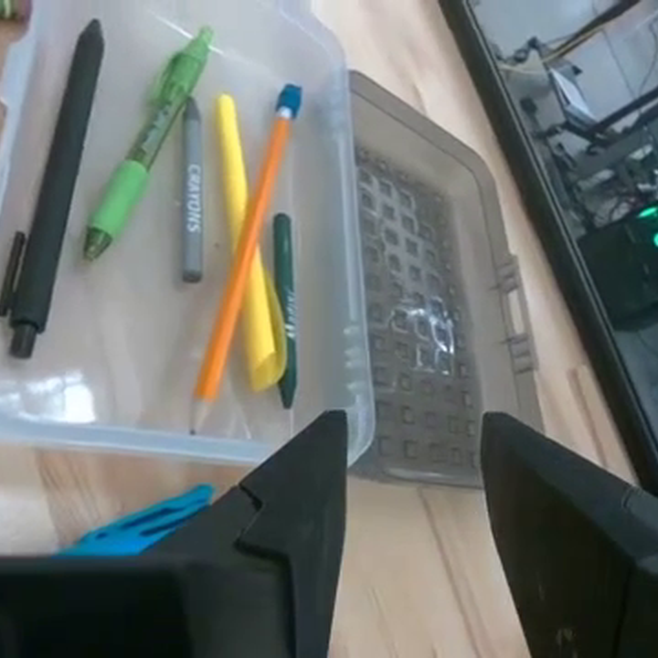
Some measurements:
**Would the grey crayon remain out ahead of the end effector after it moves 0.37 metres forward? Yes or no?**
no

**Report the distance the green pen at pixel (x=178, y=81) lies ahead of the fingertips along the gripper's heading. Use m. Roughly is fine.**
0.18

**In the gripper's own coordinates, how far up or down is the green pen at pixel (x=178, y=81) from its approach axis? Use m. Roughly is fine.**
up: 0.07

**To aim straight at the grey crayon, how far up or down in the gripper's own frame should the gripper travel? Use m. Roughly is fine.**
up: 0.05

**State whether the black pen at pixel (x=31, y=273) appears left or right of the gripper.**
left

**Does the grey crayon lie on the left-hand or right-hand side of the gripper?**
left

